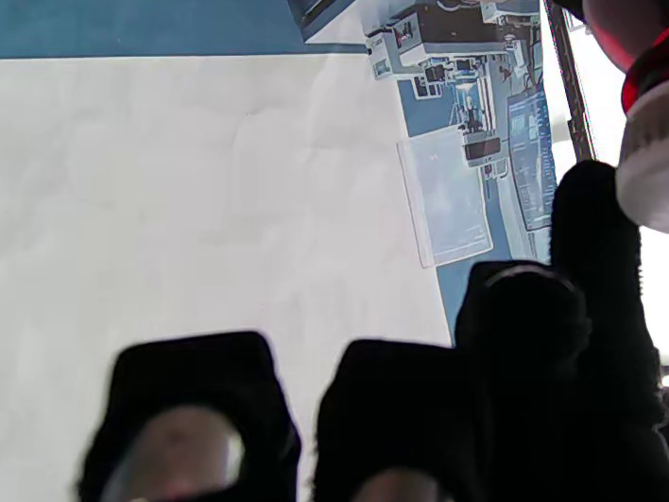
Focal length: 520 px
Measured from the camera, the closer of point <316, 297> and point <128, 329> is point <128, 329>.
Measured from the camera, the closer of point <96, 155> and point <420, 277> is point <96, 155>.
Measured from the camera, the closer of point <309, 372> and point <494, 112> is point <309, 372>.
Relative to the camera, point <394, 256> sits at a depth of 81.0 cm.
